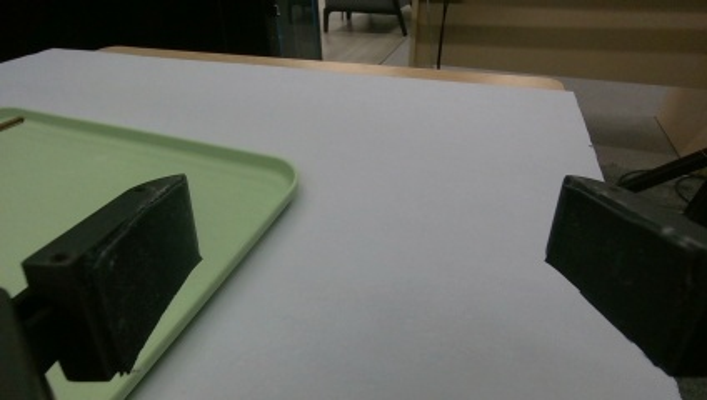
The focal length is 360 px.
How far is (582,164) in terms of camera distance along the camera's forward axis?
0.910ft

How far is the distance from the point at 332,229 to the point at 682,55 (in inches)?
64.34

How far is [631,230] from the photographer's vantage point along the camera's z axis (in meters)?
0.068

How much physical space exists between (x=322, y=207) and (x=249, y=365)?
0.379 ft

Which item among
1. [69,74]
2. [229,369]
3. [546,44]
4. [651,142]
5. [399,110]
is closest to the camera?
[229,369]

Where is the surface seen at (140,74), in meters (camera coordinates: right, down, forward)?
(-0.296, -0.176, 0.503)

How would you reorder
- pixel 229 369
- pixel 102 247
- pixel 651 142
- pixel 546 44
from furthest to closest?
pixel 651 142
pixel 546 44
pixel 229 369
pixel 102 247

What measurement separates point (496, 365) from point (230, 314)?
0.129 meters

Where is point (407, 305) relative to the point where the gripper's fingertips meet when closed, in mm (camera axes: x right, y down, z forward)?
(19, 48, 72)

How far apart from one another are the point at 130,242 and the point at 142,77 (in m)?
0.524

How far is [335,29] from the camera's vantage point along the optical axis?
3.227 m

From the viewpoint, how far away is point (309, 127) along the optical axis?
0.352 metres

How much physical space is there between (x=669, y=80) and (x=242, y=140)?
162.7 cm

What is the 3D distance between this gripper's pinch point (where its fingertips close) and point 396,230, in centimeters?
11.9

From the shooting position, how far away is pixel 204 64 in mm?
535

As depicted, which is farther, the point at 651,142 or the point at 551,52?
the point at 651,142

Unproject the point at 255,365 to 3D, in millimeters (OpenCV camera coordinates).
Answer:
(-44, 75, 163)

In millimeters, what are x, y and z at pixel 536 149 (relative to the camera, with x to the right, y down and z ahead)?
(151, -42, 297)

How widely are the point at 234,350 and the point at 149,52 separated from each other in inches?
26.65

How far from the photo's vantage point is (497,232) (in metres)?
0.222

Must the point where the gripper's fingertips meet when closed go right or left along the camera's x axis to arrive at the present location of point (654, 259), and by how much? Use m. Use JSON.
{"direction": "right", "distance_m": 0.045}

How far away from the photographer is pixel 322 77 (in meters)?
0.469

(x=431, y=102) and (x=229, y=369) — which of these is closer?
(x=229, y=369)

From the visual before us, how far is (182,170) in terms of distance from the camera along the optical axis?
0.285m

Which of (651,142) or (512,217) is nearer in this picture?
(512,217)

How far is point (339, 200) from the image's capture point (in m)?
0.257

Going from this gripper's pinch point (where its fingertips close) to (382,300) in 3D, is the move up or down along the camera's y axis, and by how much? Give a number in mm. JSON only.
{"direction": "down", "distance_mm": 46}
